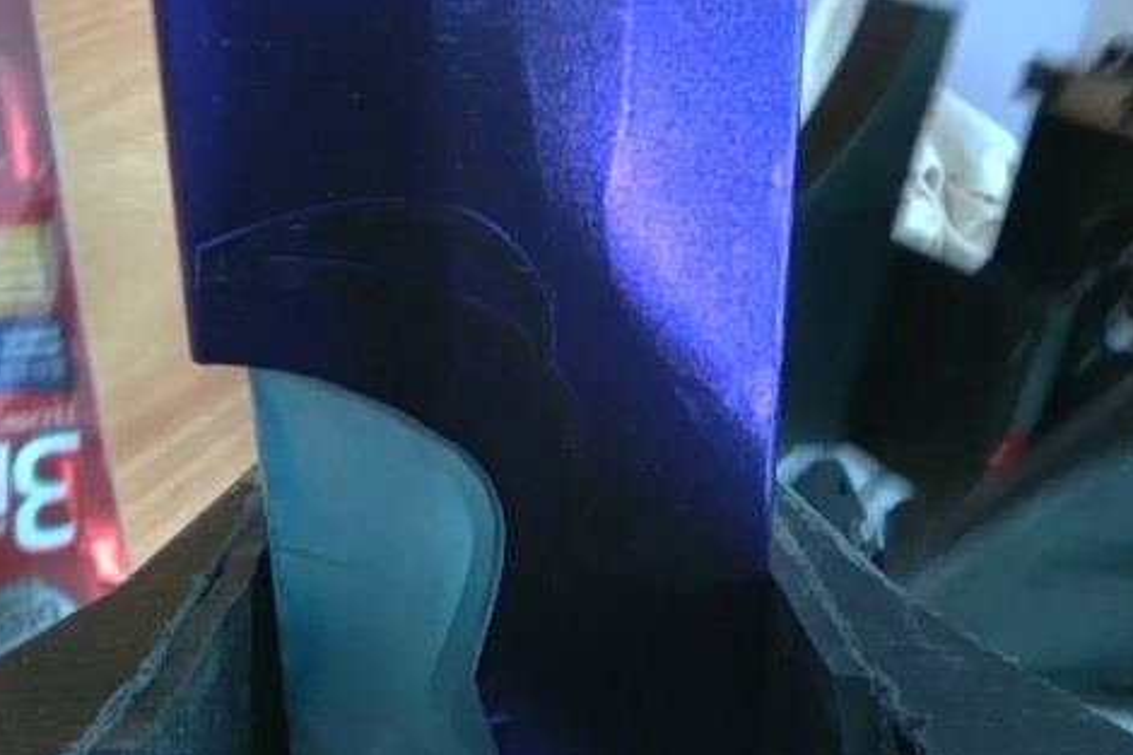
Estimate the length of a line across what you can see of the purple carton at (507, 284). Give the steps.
Actual size ≈ 3.7 cm
Endpoints: (186, 284), (784, 284)
Apparent size = 784 − 186 = 598 px
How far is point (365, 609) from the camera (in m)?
0.105
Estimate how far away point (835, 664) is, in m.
0.094
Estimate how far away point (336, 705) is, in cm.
10.7
